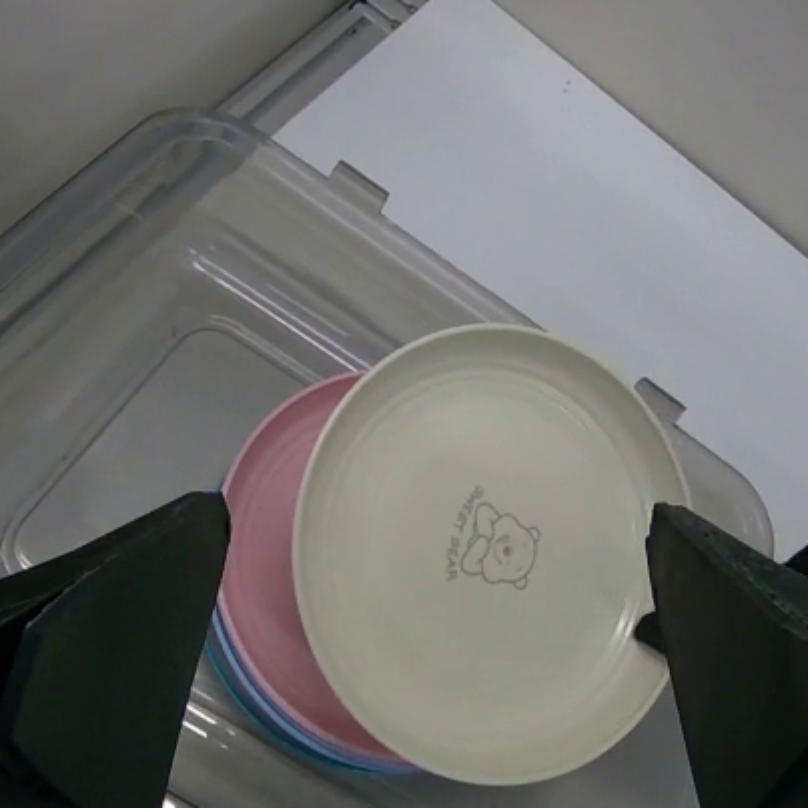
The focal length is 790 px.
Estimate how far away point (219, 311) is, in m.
0.470
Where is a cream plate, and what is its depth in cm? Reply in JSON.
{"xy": [494, 542], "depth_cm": 36.2}
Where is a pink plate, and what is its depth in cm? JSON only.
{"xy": [273, 522], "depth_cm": 37.2}
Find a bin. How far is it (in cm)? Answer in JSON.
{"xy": [63, 341], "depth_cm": 42.5}
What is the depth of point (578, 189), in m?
0.649
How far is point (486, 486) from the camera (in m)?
0.364
